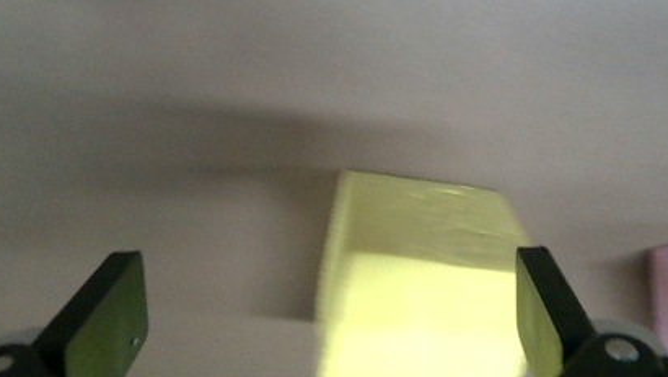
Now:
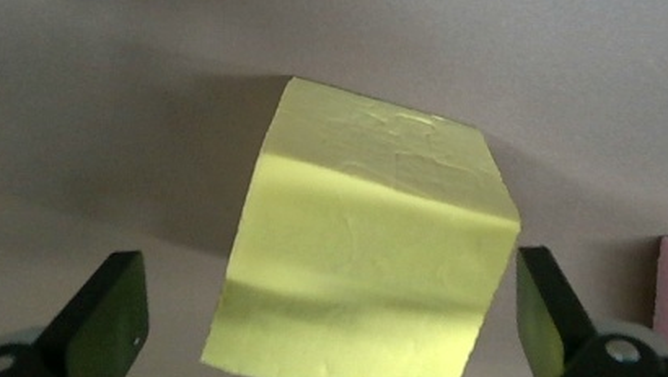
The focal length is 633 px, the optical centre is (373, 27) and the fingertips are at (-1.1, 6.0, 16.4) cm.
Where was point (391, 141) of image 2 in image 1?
[435, 218]
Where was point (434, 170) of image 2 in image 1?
[472, 240]
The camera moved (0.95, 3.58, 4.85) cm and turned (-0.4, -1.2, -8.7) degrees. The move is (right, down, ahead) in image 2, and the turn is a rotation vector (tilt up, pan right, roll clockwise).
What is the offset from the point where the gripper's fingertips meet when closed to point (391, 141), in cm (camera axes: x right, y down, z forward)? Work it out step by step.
Match in image 1: (435, 218)
Lens distortion: small
With the camera's turn undone = (435, 218) rotated by (0.4, 1.2, 8.7) degrees = (419, 222)
Parallax in y = 222 - 141 = 81 px
Pixels from centre = 222 - 27 = 195 px
Depth = (focal length * move down - pixels from centre * move ahead) / parallax = (633 * 3.58 - 195 * 4.85) / 81 = (2266.14 - 945.75) / 81 = 1320.39 / 81 = 16.3 cm
Right of the camera = (x - centre x) * depth / focal length = (391 - 373) * 16.3 / 633 = 0.5 cm
Down from the camera = (y - centre y) * depth / focal length = (141 - 27) * 16.3 / 633 = 2.9 cm
Offset = (right, down, depth) - fingertips = (0.5, 2.9, 16.3) - (-1.1, 6.0, 16.4) = (1.6, -3.1, -0.1) cm
Would closing now pinch that exact spot? no
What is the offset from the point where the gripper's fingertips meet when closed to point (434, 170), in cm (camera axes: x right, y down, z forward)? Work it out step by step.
Match in image 1: (472, 240)
Lens distortion: small
With the camera's turn undone = (472, 240) rotated by (0.4, 1.2, 8.7) degrees = (452, 249)
Parallax in y = 249 - 170 = 79 px
Pixels from centre = 249 - 27 = 222 px
Depth = (focal length * move down - pixels from centre * move ahead) / parallax = (633 * 3.58 - 222 * 4.85) / 79 = (2266.14 - 1076.7) / 79 = 1189.44 / 79 = 15.1 cm
Right of the camera = (x - centre x) * depth / focal length = (434 - 373) * 15.1 / 633 = 1.5 cm
Down from the camera = (y - centre y) * depth / focal length = (170 - 27) * 15.1 / 633 = 3.4 cm
Offset = (right, down, depth) - fingertips = (1.5, 3.4, 15.1) - (-1.1, 6.0, 16.4) = (2.6, -2.6, -1.3) cm
Would closing now pinch that exact spot? no
